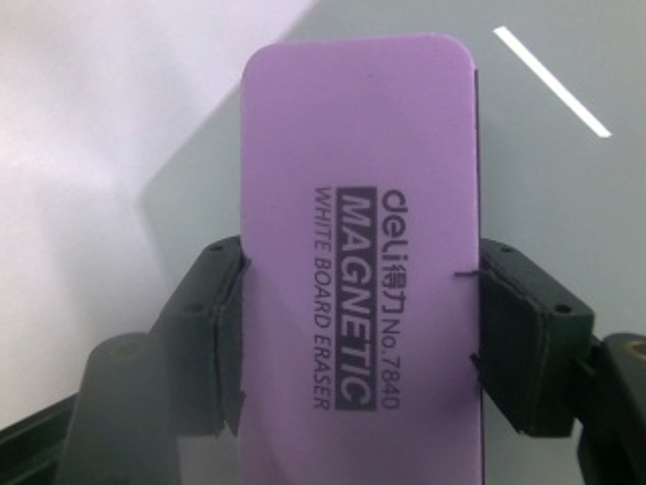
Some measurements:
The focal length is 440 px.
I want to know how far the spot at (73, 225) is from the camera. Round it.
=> ~16 centimeters
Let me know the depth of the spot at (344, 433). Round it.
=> ~8 centimeters
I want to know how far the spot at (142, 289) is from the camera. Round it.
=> ~16 centimeters
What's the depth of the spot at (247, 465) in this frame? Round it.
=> ~8 centimeters
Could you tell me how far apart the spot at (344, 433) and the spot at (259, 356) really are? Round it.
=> ~2 centimeters
